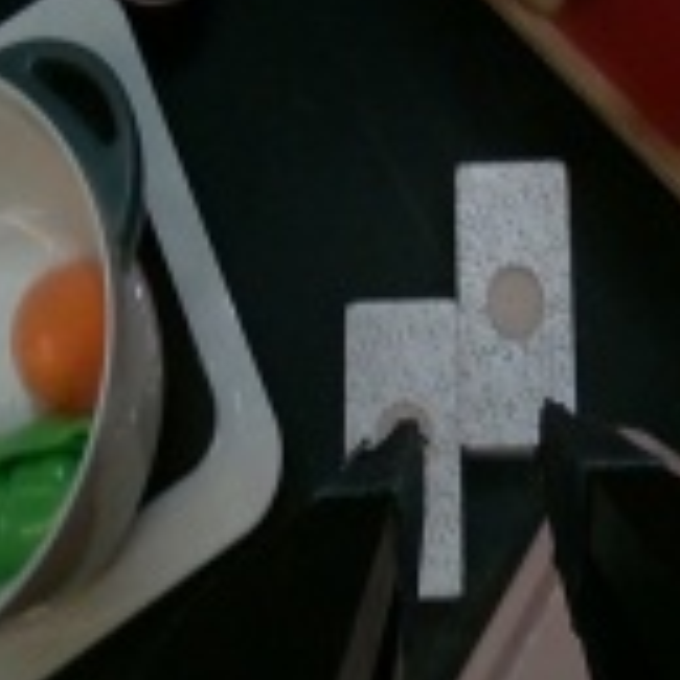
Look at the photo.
distance camera to the spot at pixel 541,180: 273mm.
the spot at pixel 253,28 observed depth: 319mm.
the spot at pixel 546,285 depth from viewpoint: 266mm.
the spot at pixel 311,447 distance from viewpoint: 282mm.
the spot at pixel 253,28–the spot at pixel 311,447 distance: 124mm.
camera-to-spot at pixel 201,630 distance: 85mm.
